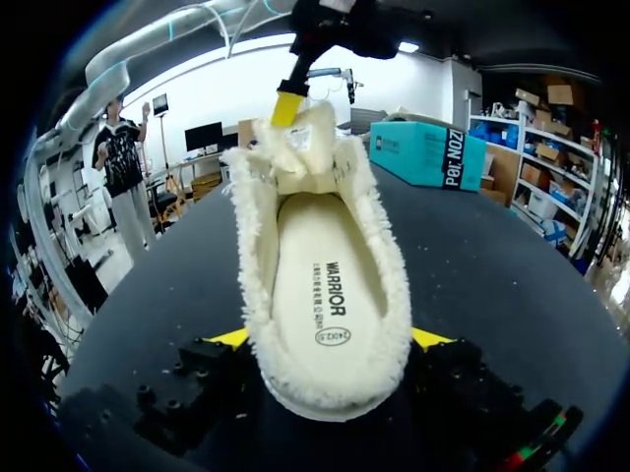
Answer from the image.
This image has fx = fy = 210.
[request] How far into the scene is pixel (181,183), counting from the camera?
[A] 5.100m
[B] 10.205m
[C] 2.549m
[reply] [C]
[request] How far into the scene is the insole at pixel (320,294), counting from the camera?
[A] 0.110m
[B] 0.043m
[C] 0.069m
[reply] [A]
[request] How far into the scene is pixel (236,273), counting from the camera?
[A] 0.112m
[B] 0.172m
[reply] [B]
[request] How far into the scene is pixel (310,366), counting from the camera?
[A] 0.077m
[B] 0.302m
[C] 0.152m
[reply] [A]
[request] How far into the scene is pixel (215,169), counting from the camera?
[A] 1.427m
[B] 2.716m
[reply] [B]
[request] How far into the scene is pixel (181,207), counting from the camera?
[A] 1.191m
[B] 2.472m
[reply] [B]
